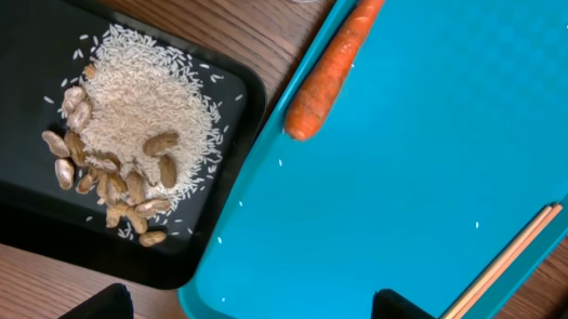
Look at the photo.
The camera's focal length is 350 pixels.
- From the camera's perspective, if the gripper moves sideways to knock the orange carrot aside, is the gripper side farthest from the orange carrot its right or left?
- left
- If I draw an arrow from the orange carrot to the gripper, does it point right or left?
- left
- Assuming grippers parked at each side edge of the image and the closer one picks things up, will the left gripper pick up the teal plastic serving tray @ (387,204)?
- no
